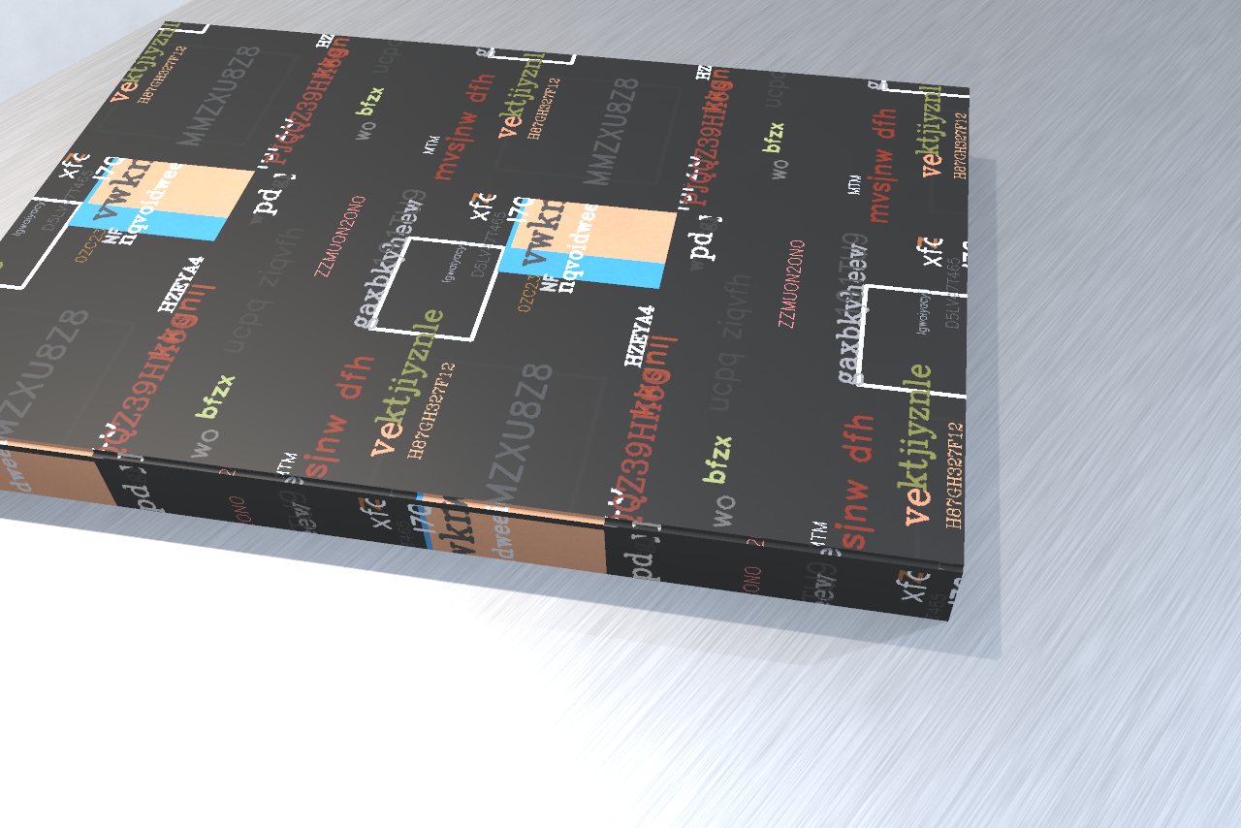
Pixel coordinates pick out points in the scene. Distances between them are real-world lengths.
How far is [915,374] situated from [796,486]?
38mm

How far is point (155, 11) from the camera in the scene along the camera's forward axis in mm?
777

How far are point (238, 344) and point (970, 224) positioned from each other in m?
0.170

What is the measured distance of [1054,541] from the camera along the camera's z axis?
9.76 inches

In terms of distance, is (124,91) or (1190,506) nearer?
(1190,506)

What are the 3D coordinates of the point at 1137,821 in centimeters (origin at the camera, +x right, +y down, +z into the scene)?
(8.4, 6.6, 21.1)

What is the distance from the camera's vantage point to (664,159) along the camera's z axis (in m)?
0.302

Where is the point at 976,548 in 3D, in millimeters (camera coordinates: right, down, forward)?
(68, 26, 247)

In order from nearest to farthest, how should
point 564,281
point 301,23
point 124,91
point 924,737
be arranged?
point 924,737, point 564,281, point 124,91, point 301,23

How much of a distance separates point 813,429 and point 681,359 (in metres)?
0.031

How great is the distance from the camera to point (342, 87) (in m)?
0.324

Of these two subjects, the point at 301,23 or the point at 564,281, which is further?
the point at 301,23

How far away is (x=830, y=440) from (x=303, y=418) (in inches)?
3.98

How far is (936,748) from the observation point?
220mm

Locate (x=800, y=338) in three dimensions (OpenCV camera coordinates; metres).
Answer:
(0.036, -0.015, 0.262)

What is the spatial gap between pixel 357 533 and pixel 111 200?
10.8 cm

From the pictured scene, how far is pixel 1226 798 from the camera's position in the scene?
0.699 ft

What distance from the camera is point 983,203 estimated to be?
1.031 feet

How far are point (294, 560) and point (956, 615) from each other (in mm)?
125

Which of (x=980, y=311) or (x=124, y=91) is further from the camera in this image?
(x=124, y=91)

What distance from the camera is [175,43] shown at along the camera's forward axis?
0.339 m

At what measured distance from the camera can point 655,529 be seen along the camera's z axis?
0.233 m

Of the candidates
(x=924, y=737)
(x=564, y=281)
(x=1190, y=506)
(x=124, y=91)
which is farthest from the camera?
(x=124, y=91)
